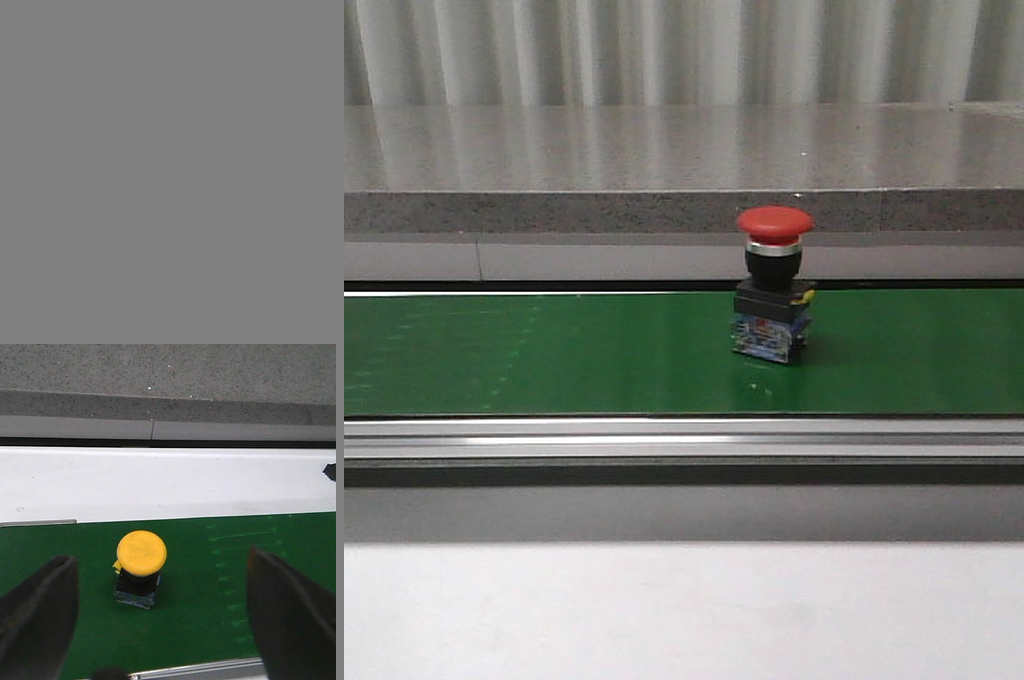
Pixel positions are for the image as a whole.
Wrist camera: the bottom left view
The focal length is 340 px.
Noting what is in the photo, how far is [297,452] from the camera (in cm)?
58.0

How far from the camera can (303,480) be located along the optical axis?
54.2cm

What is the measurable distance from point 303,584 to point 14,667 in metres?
0.070

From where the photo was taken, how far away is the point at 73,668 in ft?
0.906

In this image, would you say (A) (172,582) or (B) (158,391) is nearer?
(A) (172,582)

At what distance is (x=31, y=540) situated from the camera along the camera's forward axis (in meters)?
0.336

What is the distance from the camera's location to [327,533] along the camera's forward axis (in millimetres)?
394

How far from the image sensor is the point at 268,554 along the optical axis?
107mm

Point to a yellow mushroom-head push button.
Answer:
(141,553)

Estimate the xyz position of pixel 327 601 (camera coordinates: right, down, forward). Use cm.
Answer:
(3.8, 2.1, 8.4)

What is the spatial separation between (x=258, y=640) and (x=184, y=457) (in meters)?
0.447

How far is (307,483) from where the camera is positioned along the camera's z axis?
0.539 metres

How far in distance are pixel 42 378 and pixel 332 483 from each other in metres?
0.454

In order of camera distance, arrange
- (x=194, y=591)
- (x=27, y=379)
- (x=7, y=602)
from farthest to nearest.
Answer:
(x=27, y=379)
(x=194, y=591)
(x=7, y=602)

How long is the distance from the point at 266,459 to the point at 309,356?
0.669ft

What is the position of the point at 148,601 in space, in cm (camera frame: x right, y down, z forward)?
(-1.7, 7.8, 30.3)

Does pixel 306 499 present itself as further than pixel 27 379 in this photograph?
Yes

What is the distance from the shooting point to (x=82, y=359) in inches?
19.05
